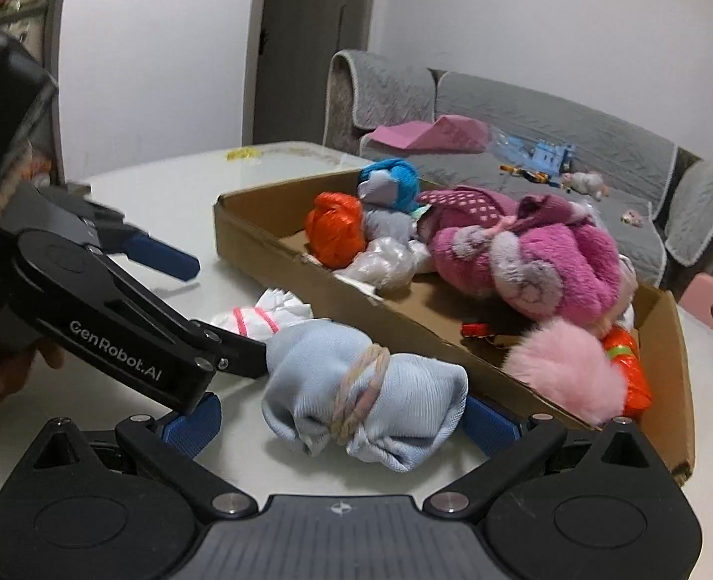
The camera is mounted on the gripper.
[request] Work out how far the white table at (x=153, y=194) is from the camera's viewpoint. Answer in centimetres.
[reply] 40.7 cm
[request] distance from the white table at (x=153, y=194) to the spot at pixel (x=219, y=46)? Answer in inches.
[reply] 50.6 in
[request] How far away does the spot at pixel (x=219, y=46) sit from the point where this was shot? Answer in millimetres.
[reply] 1249 mm
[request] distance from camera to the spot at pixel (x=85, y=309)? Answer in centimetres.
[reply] 8.9 cm
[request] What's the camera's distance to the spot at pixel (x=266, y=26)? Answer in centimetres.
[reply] 202.5 cm
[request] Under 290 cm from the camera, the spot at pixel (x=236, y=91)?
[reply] yes
